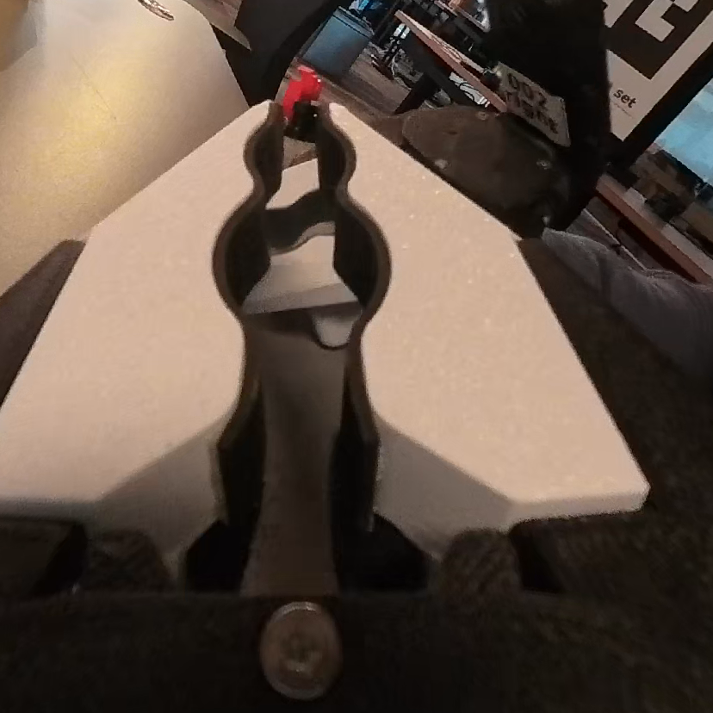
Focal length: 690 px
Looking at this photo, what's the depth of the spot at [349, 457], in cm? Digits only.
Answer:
25.6
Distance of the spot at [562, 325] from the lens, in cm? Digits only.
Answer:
8.6
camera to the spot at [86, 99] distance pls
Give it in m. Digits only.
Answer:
0.314
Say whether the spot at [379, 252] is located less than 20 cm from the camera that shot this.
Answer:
yep
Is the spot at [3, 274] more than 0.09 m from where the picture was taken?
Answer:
yep
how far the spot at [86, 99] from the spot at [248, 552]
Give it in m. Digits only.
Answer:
0.233
